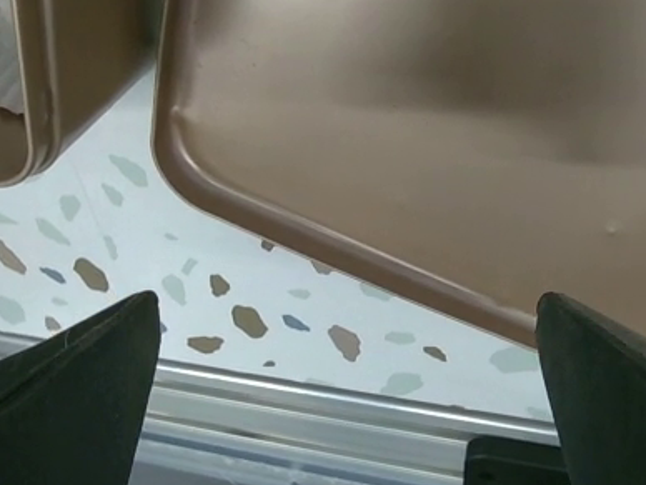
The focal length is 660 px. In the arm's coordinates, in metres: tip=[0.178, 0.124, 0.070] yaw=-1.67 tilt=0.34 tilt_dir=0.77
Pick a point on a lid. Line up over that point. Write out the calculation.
Lid: at (490, 65)
Going straight down, the gripper lands at: (404, 162)
Error right in the picture ≈ 0.022 m
Error up in the picture ≈ 0.034 m
Picture right, in the arm's axes = (cos(yaw), sin(yaw)) = (cos(-1.67), sin(-1.67)) = (-0.099, -0.995)
Picture up, in the arm's axes = (-sin(yaw), cos(yaw)) = (0.995, -0.099)
Move = error right × picture right + error up × picture up = 0.022 × (-0.099, -0.995) + 0.034 × (0.995, -0.099) = (0.032, -0.025) m
Goal = tip + move = (0.178, 0.124) + (0.032, -0.025) = (0.210, 0.099) m
Distance to move = √(0.032² + (-0.025)²) = 0.041 m
Lined up before moving (within 0.02 m)? 0.041 ≥ 0.02, so no
